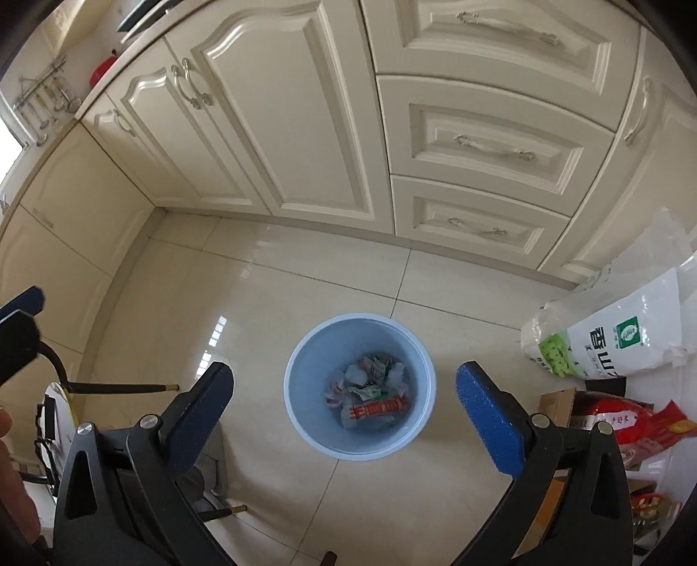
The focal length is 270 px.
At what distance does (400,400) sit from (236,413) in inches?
17.52

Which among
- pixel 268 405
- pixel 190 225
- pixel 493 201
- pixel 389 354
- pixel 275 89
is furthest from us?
pixel 190 225

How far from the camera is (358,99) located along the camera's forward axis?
1.197 feet

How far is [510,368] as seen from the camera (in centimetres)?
56.3

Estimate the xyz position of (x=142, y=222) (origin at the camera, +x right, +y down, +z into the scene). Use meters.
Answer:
(-0.982, -0.317, 1.023)

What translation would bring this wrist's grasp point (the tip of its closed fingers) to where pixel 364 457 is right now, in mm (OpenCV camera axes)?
(31, 219, 213)

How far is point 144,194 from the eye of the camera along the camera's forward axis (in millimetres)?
980

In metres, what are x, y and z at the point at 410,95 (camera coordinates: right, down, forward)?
(0.103, -0.292, 0.325)

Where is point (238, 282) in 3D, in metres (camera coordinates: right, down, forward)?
(-0.339, -0.013, 0.825)

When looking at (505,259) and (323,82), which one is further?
(505,259)

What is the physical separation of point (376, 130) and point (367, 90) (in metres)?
0.083

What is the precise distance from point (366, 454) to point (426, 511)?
334 millimetres

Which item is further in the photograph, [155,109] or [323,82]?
[155,109]

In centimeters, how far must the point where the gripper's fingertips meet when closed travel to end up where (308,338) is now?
33.3

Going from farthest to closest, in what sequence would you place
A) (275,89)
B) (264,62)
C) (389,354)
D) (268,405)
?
(268,405)
(389,354)
(275,89)
(264,62)

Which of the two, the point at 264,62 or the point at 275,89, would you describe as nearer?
the point at 264,62

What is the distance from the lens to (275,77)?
0.357 metres

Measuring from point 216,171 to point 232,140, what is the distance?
0.589 ft

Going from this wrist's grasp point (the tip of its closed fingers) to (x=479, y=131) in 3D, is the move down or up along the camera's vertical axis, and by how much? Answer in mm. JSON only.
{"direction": "up", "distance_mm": 282}

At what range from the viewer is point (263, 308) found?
766 millimetres

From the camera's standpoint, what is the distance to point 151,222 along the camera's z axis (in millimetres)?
1069

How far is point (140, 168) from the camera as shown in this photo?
777mm

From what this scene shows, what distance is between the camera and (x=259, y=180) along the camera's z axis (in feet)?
2.187

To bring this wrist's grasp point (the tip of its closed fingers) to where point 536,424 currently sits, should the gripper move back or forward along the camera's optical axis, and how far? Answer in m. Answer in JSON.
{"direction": "back", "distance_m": 0.069}

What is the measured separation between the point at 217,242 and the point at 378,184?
667 mm

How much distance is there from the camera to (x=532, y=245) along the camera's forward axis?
500 mm

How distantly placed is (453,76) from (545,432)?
408mm
